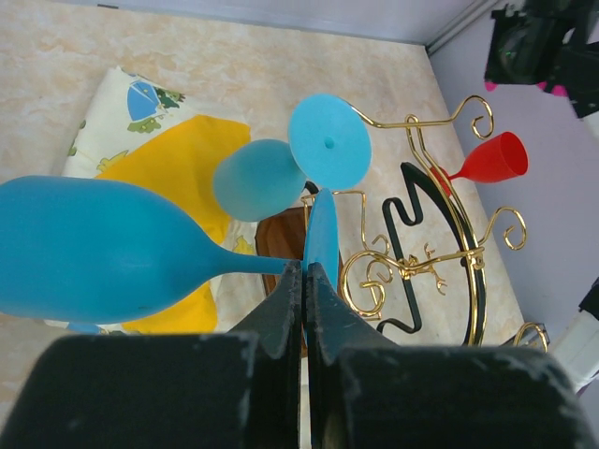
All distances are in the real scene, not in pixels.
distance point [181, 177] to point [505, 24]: 17.3in.
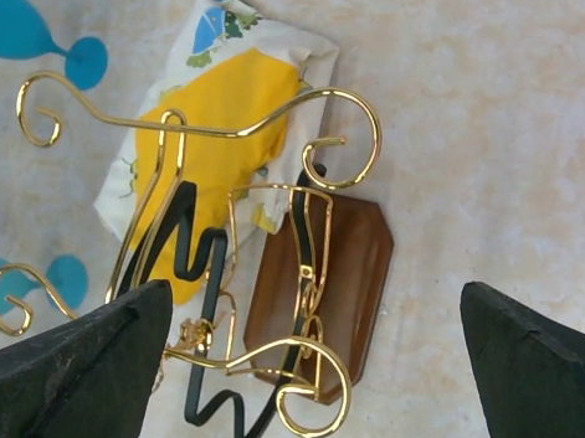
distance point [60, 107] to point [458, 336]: 23.5in.
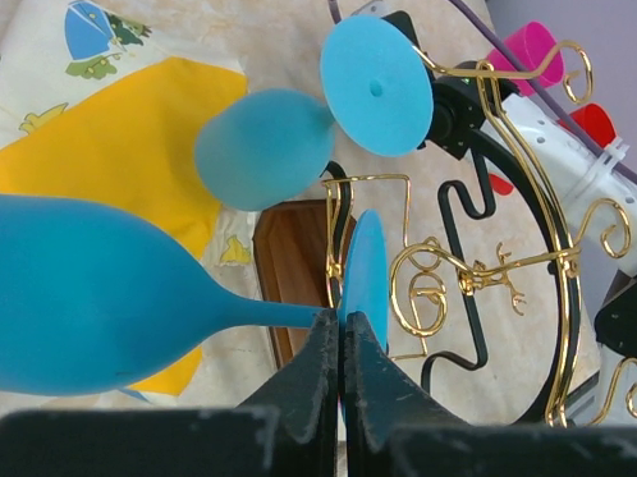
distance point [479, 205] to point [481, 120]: 13.2in.
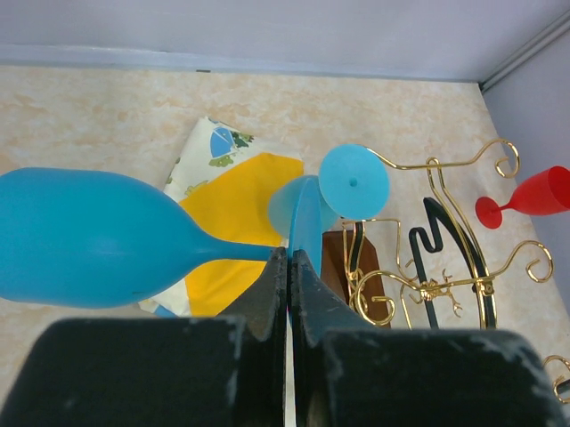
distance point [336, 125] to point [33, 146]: 20.1in.
